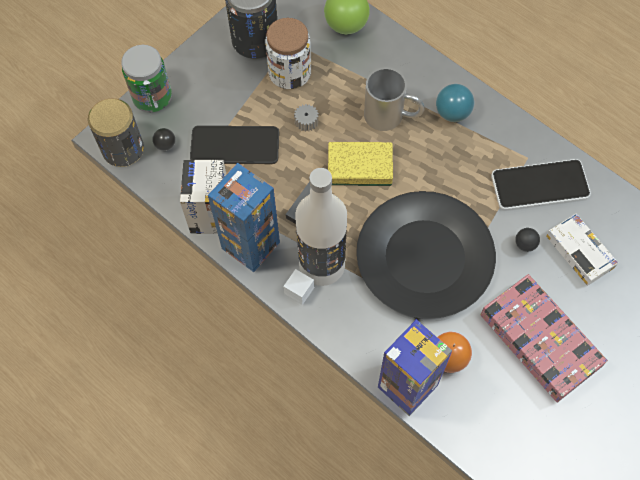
Given the mug near (387,89) and the box near (245,216), return the one farther from the camera.
the mug
I need to know: is pixel (594,152) nearer the camera than the sponge near (360,163) is?
nope
Compute the depth of pixel (240,35) in camera coordinates.
around 1.61 meters
How far back from the lens is the jar near (288,53)?
around 1.54 meters
Straight-line distance, the jar near (288,53) to the sponge near (360,163)?
around 0.22 meters
